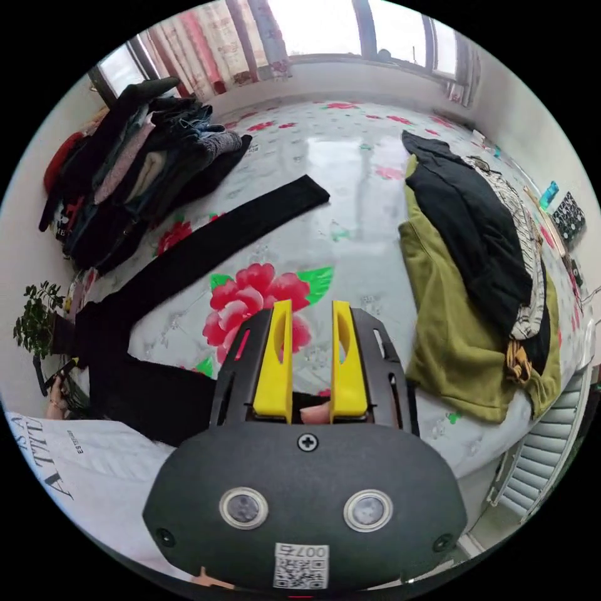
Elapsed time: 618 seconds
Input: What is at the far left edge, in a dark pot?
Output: A leafy green plant
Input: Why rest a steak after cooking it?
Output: Resting a steak helps it keep its juices when it is cut.
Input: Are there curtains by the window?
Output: Yes, there are curtains hanging by the window.
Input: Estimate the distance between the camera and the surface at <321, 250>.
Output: 30 centimetres.
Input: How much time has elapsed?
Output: The elapsed time is 618 seconds.
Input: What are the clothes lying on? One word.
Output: Table
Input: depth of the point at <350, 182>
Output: 35 centimetres.
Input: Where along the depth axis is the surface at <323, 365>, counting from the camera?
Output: 24 centimetres.
